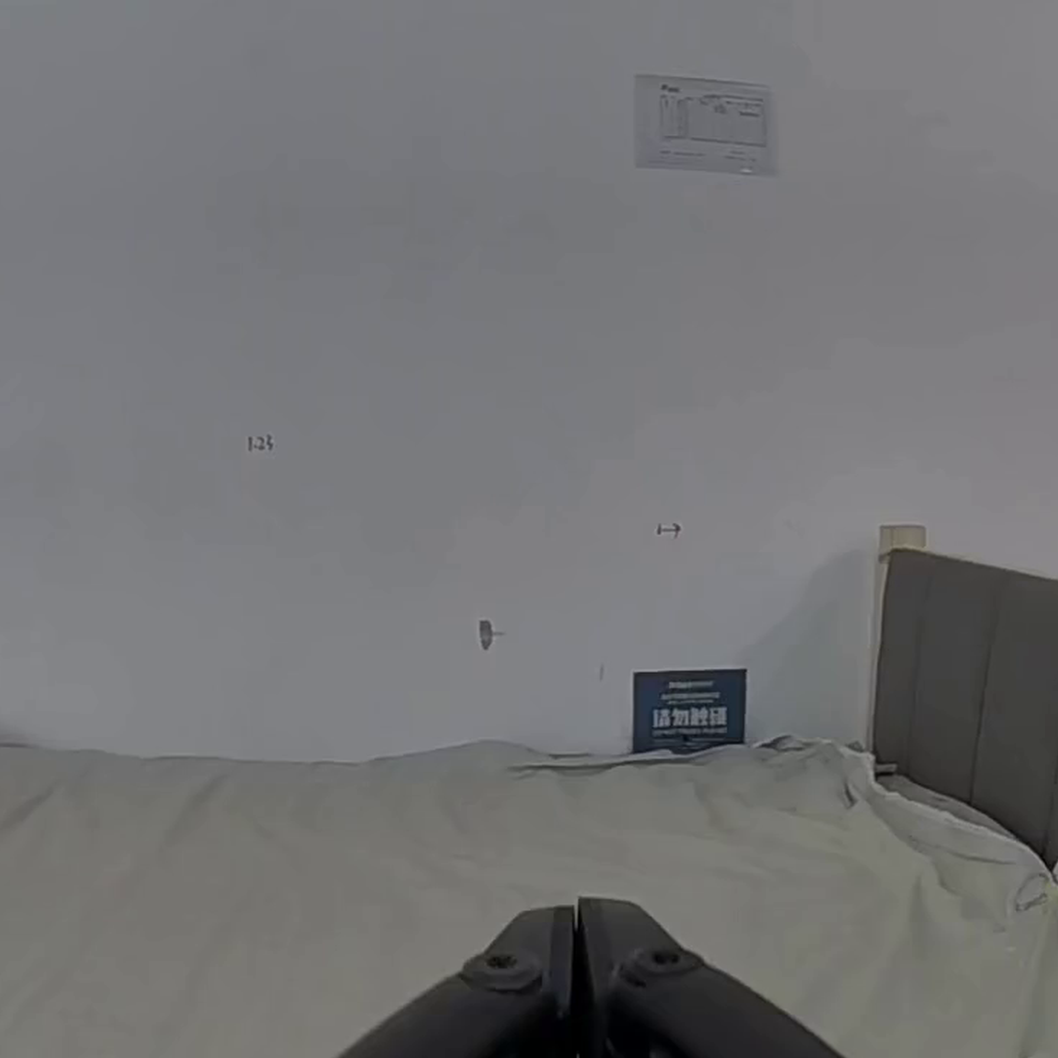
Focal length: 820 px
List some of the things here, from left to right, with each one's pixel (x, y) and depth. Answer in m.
1. dark blue sign: [672, 710]; 1.238 m
2. white paper notice: [688, 123]; 1.157 m

